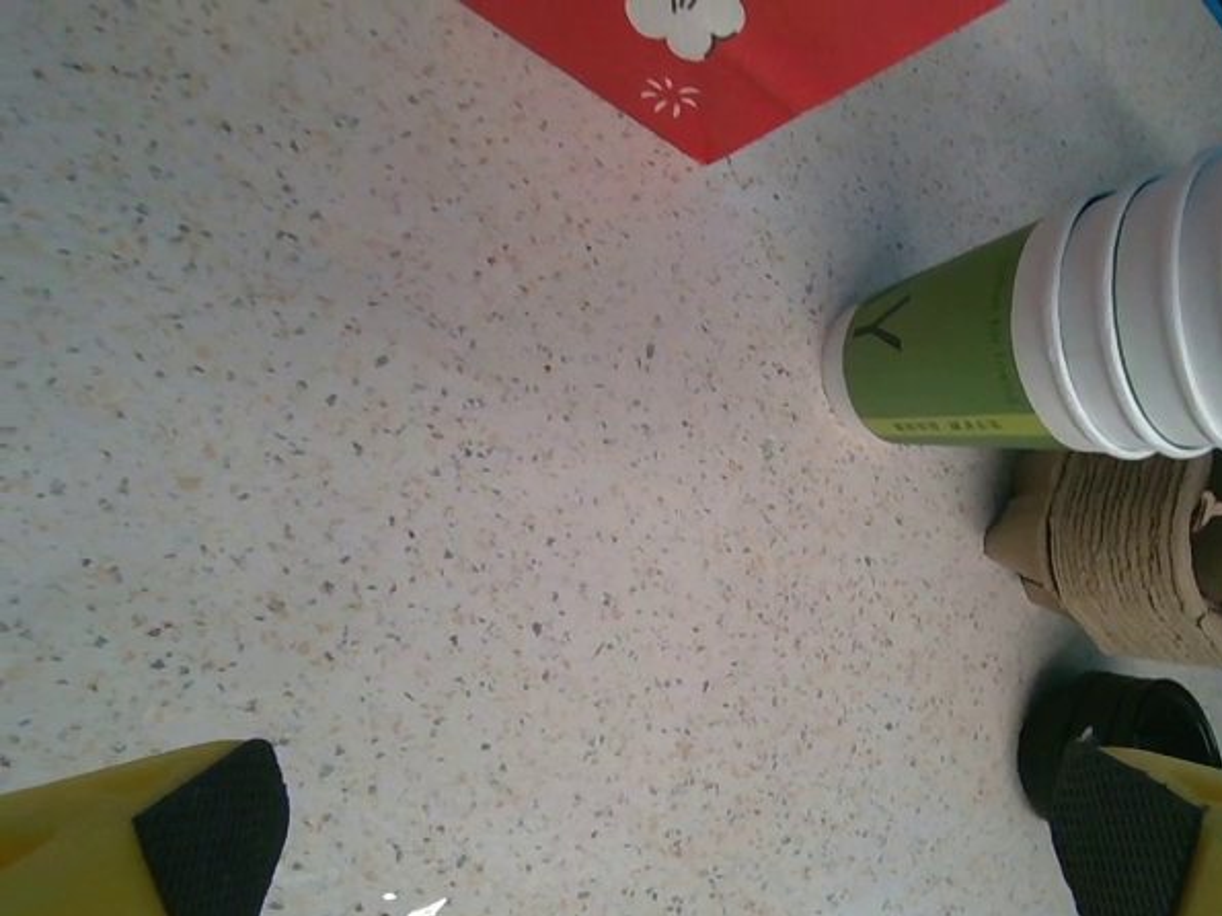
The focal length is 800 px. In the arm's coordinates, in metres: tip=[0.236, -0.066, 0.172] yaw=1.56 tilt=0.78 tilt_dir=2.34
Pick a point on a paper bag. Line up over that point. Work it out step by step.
Paper bag: pixel (719, 62)
Spot straight below the gripper: (343, 631)
Gap right in the image ≈ 0.096 m
Gap up in the image ≈ 0.174 m
Image right, in the arm's axes = (cos(yaw), sin(yaw)) = (cos(1.56), sin(1.56)) = (0.011, 1.000)
Image up, in the arm's axes = (-sin(yaw), cos(yaw)) = (-1.000, 0.011)
Move = gap right × image right + gap up × image up = 0.096 × (0.011, 1.000) + 0.174 × (-1.000, 0.011) = (-0.173, 0.098) m
Goal = tip + move = (0.236, -0.066) + (-0.173, 0.098) = (0.063, 0.032) m
Length of the move = √((-0.173)² + 0.098²) = 0.199 m
Lined up before the move (within 0.02 m)? 0.199 ≥ 0.02, so no
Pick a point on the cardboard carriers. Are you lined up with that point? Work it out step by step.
Cardboard carriers: pixel (1151, 565)
Spot straight below the gripper: (343, 631)
Gap right in the image ≈ 0.277 m
Gap up in the image ≈ 0.015 m
Image right, in the arm's axes = (cos(yaw), sin(yaw)) = (cos(1.56), sin(1.56)) = (0.011, 1.000)
Image up, in the arm's axes = (-sin(yaw), cos(yaw)) = (-1.000, 0.011)
Move = gap right × image right + gap up × image up = 0.277 × (0.011, 1.000) + 0.015 × (-1.000, 0.011) = (-0.012, 0.277) m
Goal = tip + move = (0.236, -0.066) + (-0.012, 0.277) = (0.224, 0.211) m
Length of the move = √((-0.012)² + 0.277²) = 0.277 m
Lined up (within 0.02 m)? 0.277 ≥ 0.02, so no
